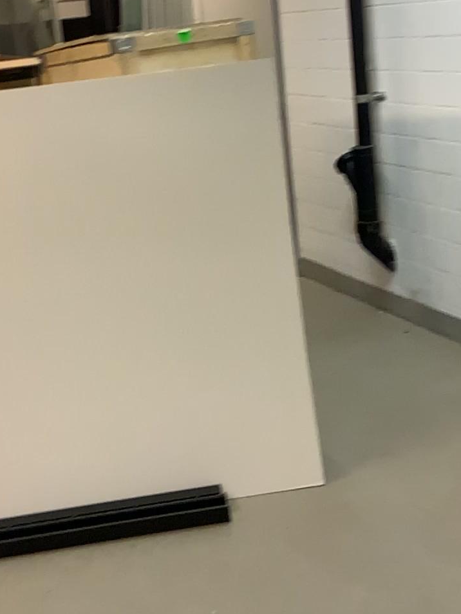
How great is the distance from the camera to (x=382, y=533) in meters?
3.10

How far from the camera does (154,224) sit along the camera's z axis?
3285mm

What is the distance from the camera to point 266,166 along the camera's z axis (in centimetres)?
328

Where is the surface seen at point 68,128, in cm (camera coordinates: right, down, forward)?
(-51, -56, 320)

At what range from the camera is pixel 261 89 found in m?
3.23

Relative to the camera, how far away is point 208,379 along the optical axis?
338 cm

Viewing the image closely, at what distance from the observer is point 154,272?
10.9ft

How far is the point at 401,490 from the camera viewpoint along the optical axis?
334cm

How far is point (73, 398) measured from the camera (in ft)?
11.0

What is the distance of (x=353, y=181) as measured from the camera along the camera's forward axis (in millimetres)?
4752

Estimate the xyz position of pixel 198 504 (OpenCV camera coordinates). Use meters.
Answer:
(-0.10, 0.61, 3.27)

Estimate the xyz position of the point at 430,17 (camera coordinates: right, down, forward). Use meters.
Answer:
(0.84, -1.21, 4.22)
